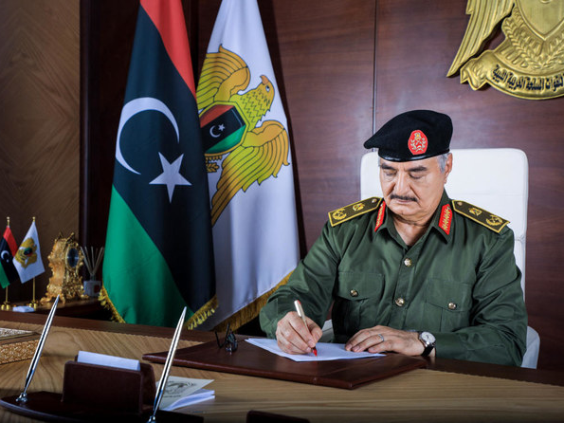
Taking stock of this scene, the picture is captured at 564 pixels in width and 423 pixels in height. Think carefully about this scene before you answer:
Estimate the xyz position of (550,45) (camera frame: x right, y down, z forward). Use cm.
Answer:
(115, -71, 258)

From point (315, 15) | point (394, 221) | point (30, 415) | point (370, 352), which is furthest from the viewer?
point (315, 15)

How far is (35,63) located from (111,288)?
1.09 meters

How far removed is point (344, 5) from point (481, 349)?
2167 millimetres

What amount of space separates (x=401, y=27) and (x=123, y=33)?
54.7 inches

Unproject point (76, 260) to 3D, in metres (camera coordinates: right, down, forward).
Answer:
(-0.86, 0.21, 2.52)

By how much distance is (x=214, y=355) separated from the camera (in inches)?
46.1

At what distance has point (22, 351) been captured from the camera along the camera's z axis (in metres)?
1.15

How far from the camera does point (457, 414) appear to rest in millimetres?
844

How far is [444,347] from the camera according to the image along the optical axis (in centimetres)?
139

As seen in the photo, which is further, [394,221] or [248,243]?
[248,243]

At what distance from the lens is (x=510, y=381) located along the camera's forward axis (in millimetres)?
1045

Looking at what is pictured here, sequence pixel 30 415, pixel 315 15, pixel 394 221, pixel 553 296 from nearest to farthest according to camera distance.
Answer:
pixel 30 415 → pixel 394 221 → pixel 553 296 → pixel 315 15

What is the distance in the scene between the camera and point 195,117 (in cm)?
288

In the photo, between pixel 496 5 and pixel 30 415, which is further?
pixel 496 5

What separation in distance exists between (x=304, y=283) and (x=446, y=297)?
40 centimetres

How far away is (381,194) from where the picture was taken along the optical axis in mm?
2124

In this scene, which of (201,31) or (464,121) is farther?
(201,31)

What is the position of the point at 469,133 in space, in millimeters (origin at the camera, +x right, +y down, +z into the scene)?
(866, -361, 2777)

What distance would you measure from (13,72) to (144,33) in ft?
2.00

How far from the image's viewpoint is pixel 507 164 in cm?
199

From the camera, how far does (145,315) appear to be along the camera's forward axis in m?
2.67

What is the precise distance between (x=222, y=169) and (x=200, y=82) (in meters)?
0.48
